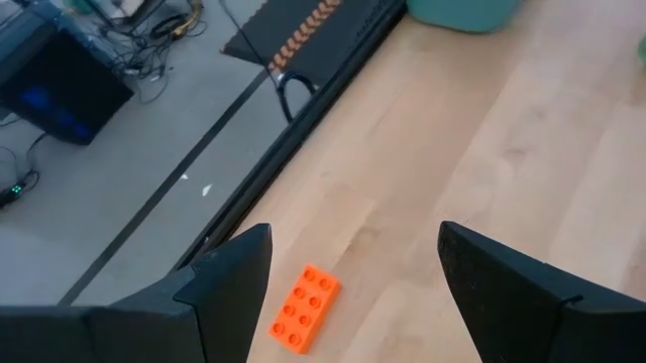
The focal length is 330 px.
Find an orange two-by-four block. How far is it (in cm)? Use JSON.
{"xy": [315, 290], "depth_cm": 26.6}
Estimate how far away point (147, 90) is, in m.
2.086
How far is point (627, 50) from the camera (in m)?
0.309
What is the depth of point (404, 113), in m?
0.350
